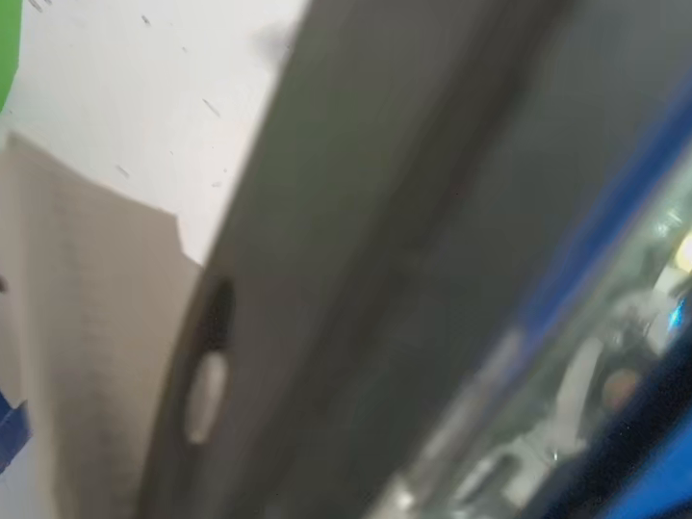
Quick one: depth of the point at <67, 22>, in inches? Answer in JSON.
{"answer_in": 18.7}

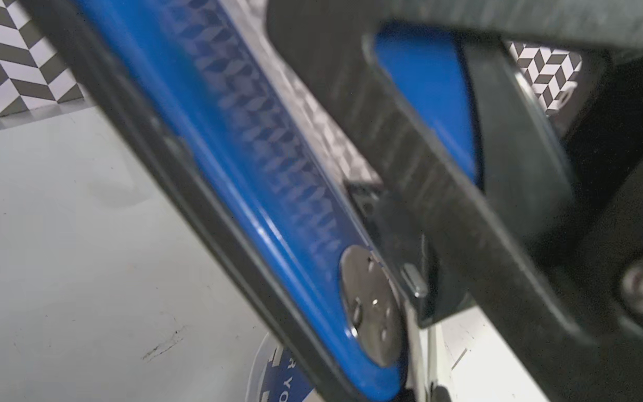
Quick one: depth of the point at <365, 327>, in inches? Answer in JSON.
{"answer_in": 3.1}

